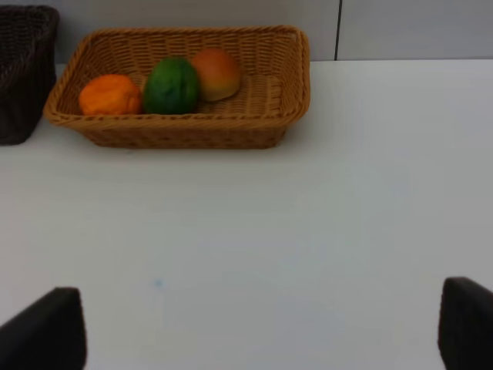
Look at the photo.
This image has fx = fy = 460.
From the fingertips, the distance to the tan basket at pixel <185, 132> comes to 40.6 cm.
